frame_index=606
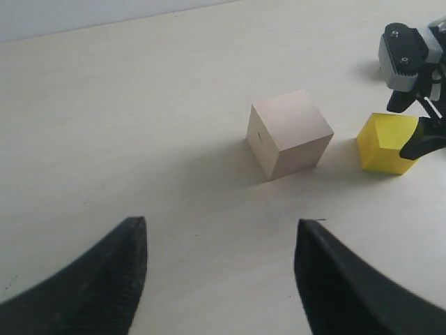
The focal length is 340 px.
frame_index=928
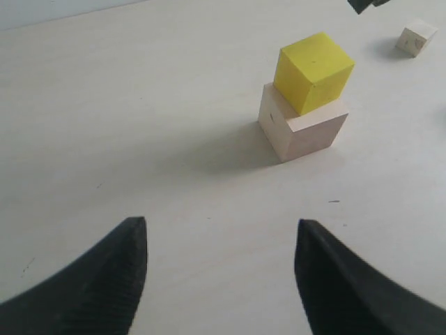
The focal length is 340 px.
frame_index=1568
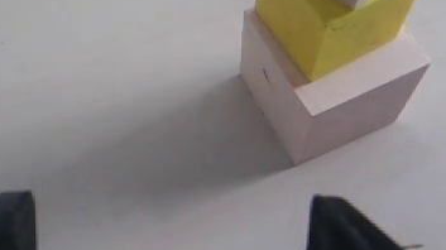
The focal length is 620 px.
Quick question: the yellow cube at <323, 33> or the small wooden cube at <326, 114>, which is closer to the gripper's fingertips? the yellow cube
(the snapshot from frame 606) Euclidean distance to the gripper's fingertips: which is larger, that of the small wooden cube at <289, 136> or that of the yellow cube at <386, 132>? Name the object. the yellow cube
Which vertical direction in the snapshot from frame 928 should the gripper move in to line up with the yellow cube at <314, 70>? up
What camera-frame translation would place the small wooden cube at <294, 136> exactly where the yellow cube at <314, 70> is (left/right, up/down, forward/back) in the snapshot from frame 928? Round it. 1 centimeter right, 7 centimeters up and 4 centimeters back
